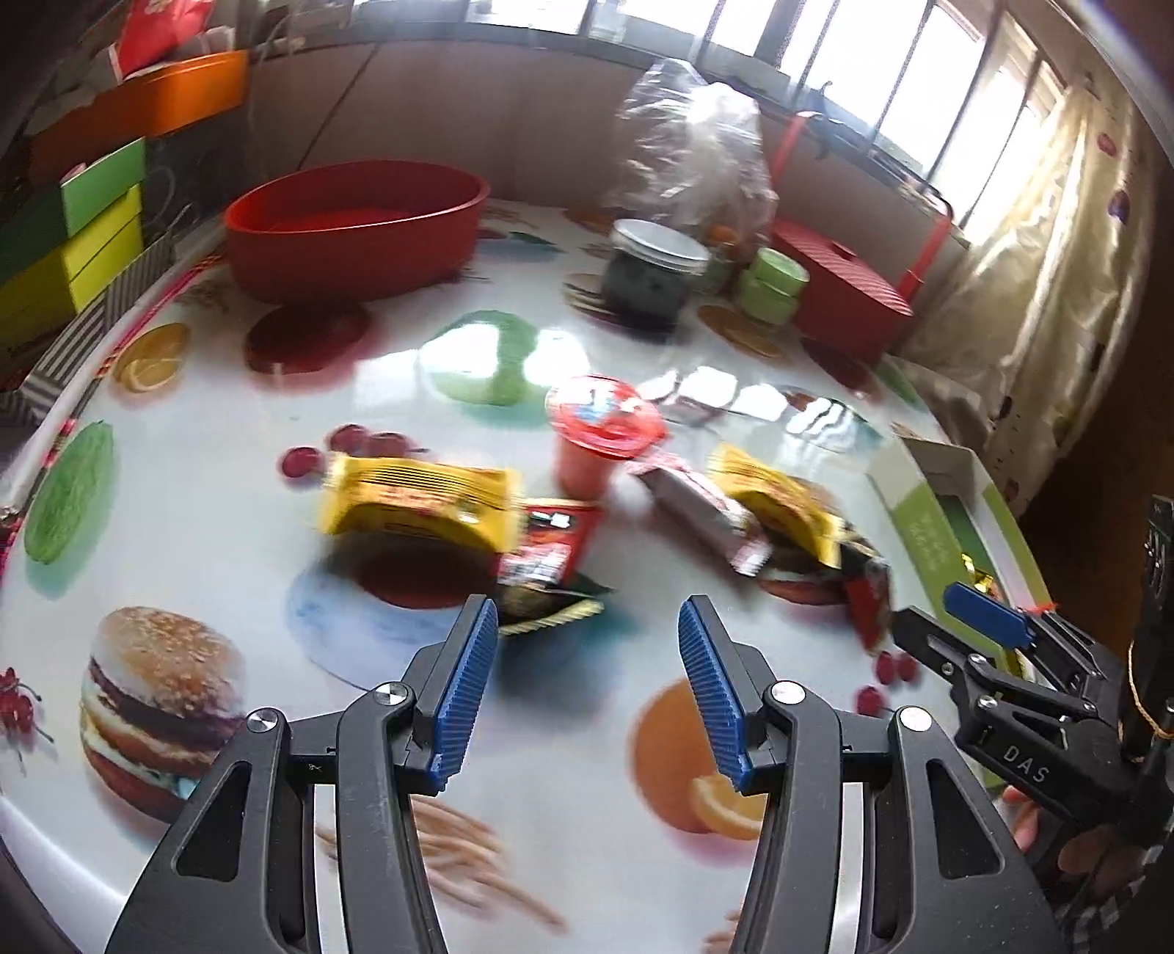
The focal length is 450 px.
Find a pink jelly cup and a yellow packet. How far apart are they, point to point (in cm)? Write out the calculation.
Pink jelly cup: pixel (605, 425), depth ≈ 17.4 cm
Yellow packet: pixel (458, 505), depth ≈ 16.3 cm
Gap in the image plane ≈ 6.3 cm
Depth gap = 17.4 - 16.3 = 1.1 cm
Straight-line distance = √(gap in the image plane² + depth gap²) = √(6.3² + 1.1²) = 6.4 cm
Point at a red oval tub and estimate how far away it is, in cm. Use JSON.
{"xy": [381, 227], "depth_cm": 21.8}
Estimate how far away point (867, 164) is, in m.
0.42
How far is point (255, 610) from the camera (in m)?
0.13
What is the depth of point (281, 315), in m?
0.23
